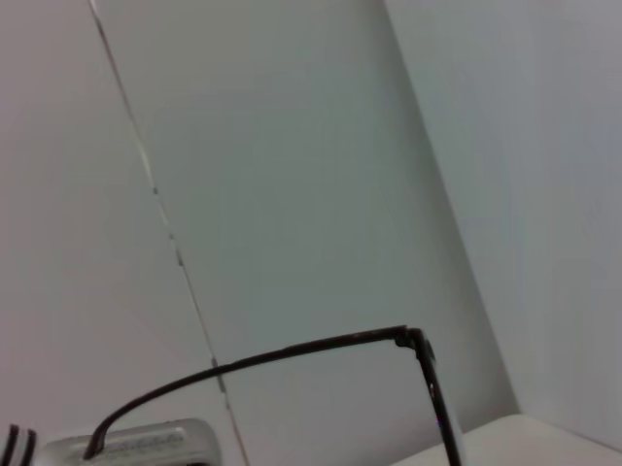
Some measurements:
The distance from the camera to the point at [436, 363] is 79 cm.
Along the camera's viewing axis, the point at [92, 334] is 68 cm out.
The point at [536, 69] sits 59 cm from the camera.
From the look of it, the point at [198, 48] is 72 cm from the camera.
The point at [101, 182] has a depth from the camera of 69 cm.
From the lens, the point at [85, 277] is about 68 cm away.
